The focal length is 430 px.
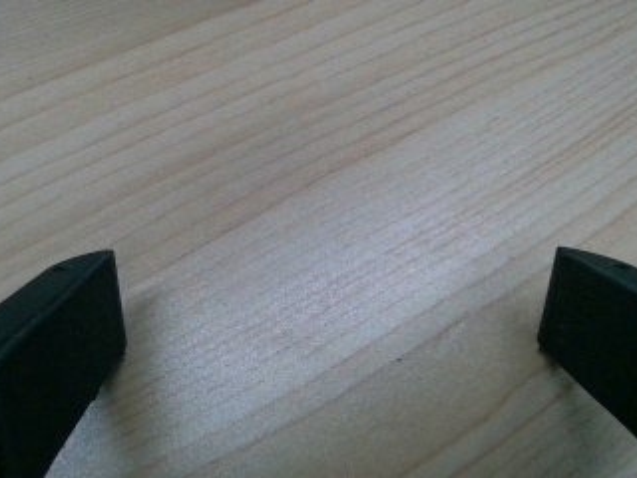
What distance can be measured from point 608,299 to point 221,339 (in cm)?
9.5

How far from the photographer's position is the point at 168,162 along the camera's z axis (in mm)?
156

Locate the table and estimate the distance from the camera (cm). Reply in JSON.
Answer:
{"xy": [311, 150], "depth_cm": 16.1}

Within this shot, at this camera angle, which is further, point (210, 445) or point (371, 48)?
point (371, 48)

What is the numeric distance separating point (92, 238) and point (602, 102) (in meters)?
0.198

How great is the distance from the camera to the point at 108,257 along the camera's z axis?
0.087 meters

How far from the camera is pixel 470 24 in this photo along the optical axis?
7.78 inches

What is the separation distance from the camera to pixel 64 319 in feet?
0.232

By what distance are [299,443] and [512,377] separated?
0.204 ft

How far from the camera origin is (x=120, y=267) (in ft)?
0.444

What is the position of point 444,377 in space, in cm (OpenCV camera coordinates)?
(3.5, 3.9, 12.4)

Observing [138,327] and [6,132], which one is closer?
[138,327]

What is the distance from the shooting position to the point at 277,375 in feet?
0.402

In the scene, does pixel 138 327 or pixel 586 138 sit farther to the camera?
pixel 586 138

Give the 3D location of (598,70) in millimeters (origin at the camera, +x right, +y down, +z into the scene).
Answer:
(114, -69, 186)

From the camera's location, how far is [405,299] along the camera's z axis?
0.135 metres

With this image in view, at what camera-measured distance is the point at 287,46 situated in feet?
0.614

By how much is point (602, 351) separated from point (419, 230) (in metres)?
0.069
